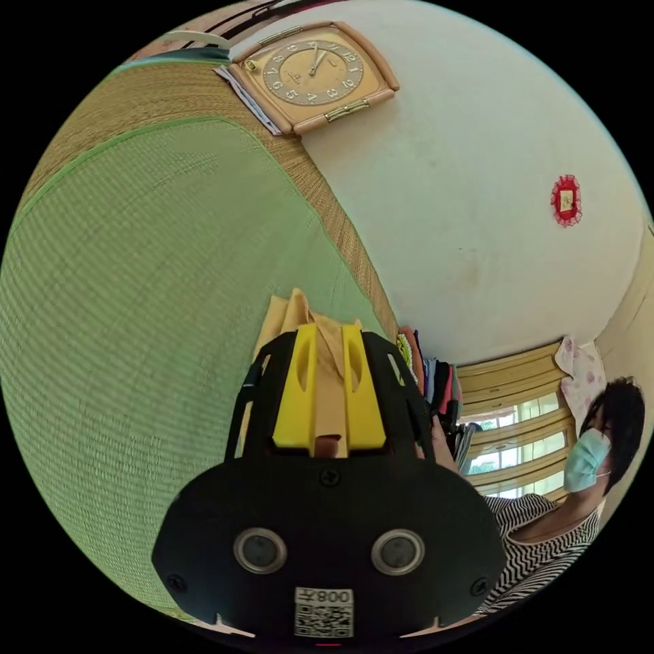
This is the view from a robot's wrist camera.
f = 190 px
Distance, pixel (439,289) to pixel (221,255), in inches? About 45.4 in
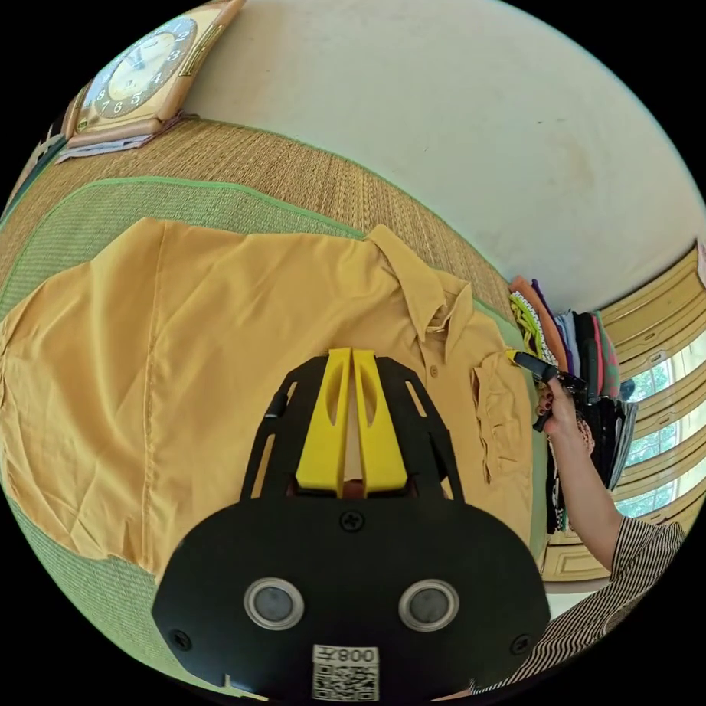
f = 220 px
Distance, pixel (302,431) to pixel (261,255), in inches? About 8.6 in
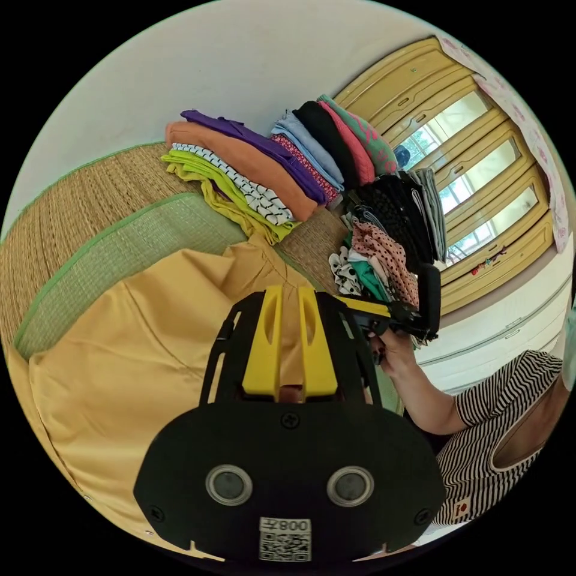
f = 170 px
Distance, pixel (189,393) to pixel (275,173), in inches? About 15.7 in
